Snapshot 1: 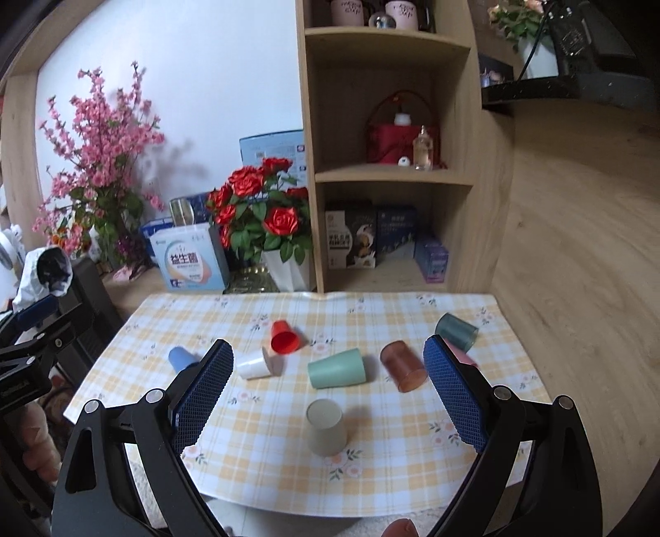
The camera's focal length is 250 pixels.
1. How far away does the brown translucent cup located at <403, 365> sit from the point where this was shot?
Around 17.5 inches
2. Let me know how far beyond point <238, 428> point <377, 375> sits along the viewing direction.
Around 3.9 inches
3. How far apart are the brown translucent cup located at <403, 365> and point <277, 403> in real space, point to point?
Around 10.0 inches
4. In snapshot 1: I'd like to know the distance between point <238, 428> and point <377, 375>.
Around 11.9 inches
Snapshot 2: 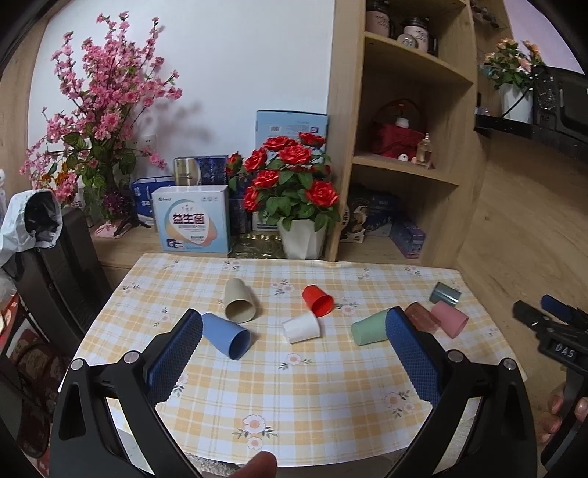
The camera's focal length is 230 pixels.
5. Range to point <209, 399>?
Around 12.8 inches
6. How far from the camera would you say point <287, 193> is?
Around 22.1 inches
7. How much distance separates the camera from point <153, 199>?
Around 26.6 inches
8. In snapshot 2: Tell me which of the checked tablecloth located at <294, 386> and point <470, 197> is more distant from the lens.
Point <470, 197>
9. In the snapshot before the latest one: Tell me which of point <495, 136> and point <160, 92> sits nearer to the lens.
Point <495, 136>
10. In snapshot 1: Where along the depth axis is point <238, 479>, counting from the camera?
Around 12.1 inches
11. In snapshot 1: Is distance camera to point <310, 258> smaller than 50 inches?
Yes
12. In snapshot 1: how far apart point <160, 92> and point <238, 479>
Around 53.3 inches
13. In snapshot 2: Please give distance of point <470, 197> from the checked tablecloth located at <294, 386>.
Around 31.9 inches
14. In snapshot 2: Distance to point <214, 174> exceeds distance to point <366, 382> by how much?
Around 15.2 inches
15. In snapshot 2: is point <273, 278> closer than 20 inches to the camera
No
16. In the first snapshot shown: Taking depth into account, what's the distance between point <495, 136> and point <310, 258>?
Around 24.6 inches
